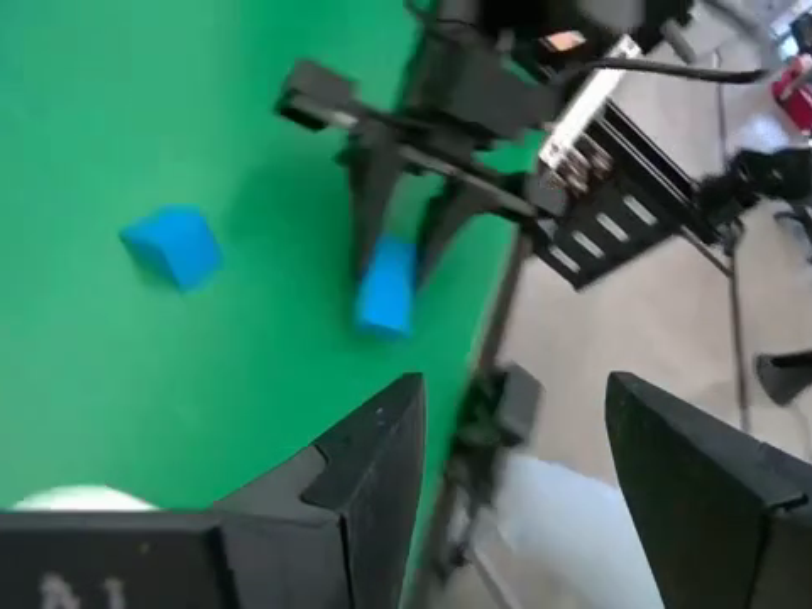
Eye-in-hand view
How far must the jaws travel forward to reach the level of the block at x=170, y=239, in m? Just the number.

0.178

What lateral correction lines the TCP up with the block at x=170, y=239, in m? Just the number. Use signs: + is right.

-0.160

